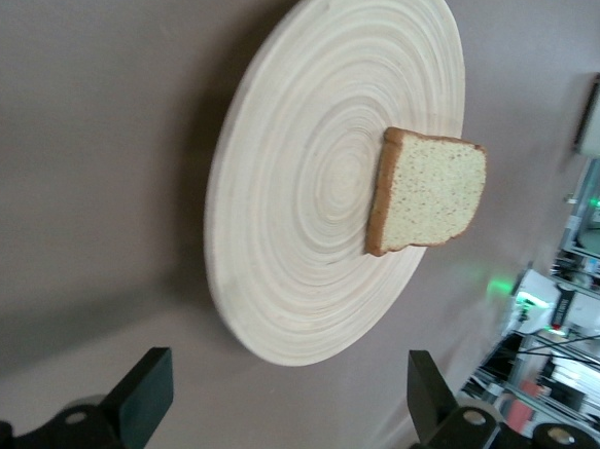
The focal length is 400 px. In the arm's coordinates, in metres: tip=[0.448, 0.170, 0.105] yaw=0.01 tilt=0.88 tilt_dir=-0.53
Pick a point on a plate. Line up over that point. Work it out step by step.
Plate: at (362, 59)
Going straight down, the gripper lands at: (165, 256)
Gap right in the picture ≈ 0.159 m
Gap up in the picture ≈ 0.091 m
Picture right, in the arm's axes = (cos(yaw), sin(yaw)) = (cos(0.01), sin(0.01)) = (1.000, 0.010)
Picture up, in the arm's axes = (-sin(yaw), cos(yaw)) = (-0.010, 1.000)
Move = gap right × picture right + gap up × picture up = 0.159 × (1.000, 0.010) + 0.091 × (-0.010, 1.000) = (0.158, 0.093) m
Target = tip + move = (0.448, 0.170) + (0.158, 0.093) = (0.606, 0.263) m
Length of the move = √(0.158² + 0.093²) = 0.183 m
Lined up already (within 0.02 m)? 0.183 ≥ 0.02, so no
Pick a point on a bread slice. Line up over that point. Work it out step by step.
Bread slice: at (431, 176)
Going straight down, the gripper lands at: (165, 256)
Gap right in the picture ≈ 0.241 m
Gap up in the picture ≈ -0.019 m, after correcting for the viewing angle (in raw pixels, the point is above the landing spot)
Picture right, in the arm's axes = (cos(yaw), sin(yaw)) = (cos(0.01), sin(0.01)) = (1.000, 0.010)
Picture up, in the arm's axes = (-sin(yaw), cos(yaw)) = (-0.010, 1.000)
Move = gap right × picture right + gap up × picture up = 0.241 × (1.000, 0.010) + (-0.019) × (-0.010, 1.000) = (0.241, -0.017) m
Target = tip + move = (0.448, 0.170) + (0.241, -0.017) = (0.689, 0.153) m
Length of the move = √(0.241² + (-0.017)²) = 0.242 m
Lined up already (within 0.02 m)? 0.242 ≥ 0.02, so no
